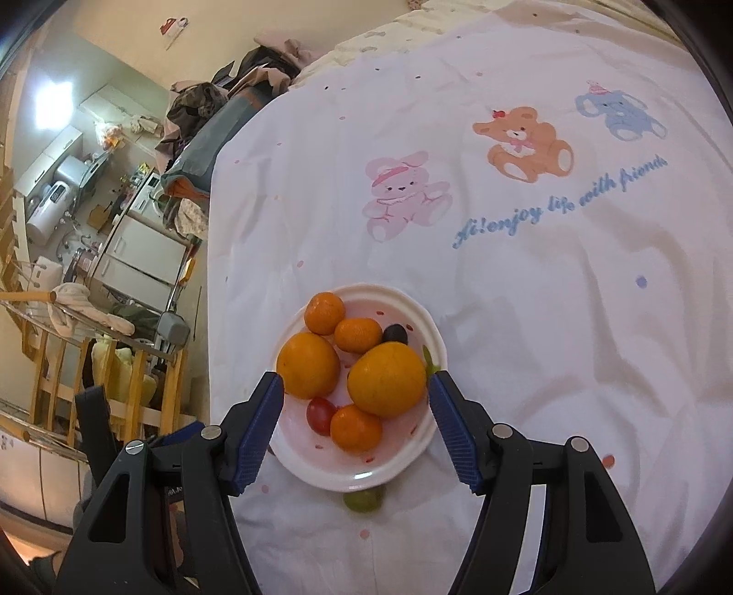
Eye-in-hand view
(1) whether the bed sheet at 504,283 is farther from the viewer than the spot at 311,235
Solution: No
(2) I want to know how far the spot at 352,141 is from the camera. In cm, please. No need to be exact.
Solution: That's 41 cm.
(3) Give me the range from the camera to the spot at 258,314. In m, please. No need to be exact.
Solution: 0.36 m or so.
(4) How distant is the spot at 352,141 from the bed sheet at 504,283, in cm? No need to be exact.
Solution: The distance is about 35 cm.
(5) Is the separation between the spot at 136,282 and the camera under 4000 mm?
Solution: Yes
